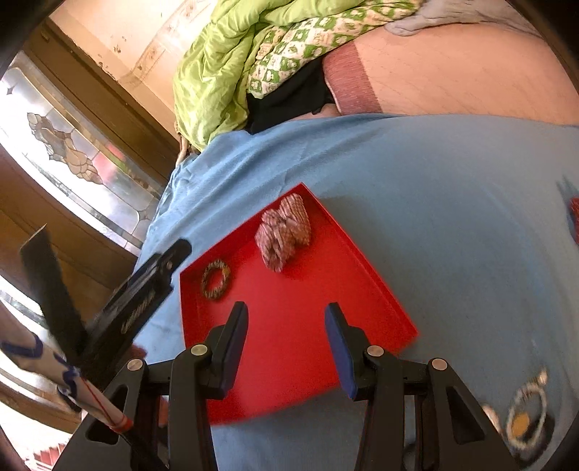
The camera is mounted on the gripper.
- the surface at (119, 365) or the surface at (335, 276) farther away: surface at (335, 276)
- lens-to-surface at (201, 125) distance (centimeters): 49.7
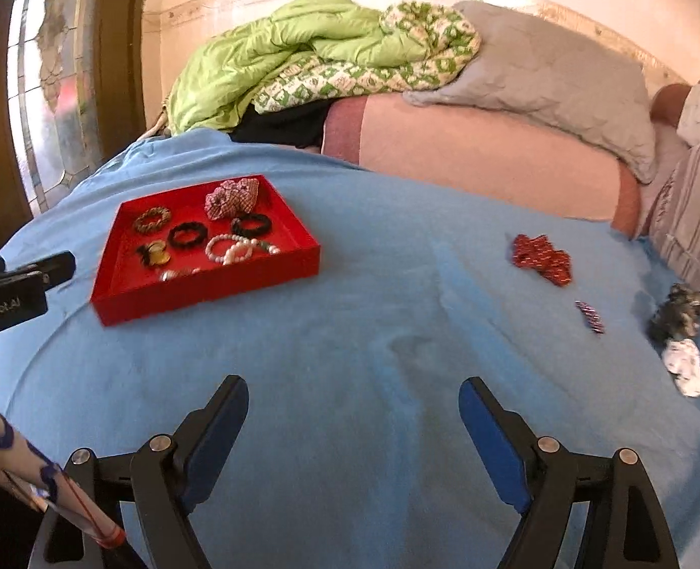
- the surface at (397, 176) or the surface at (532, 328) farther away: surface at (397, 176)
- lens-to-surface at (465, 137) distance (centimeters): 57.1
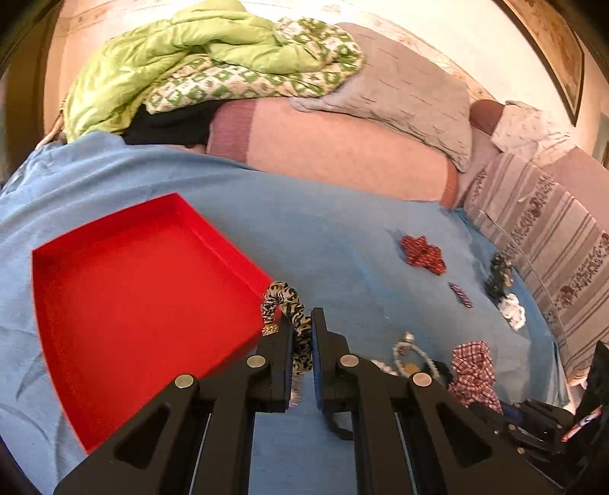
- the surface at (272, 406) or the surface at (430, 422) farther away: surface at (272, 406)
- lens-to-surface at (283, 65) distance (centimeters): 41.0
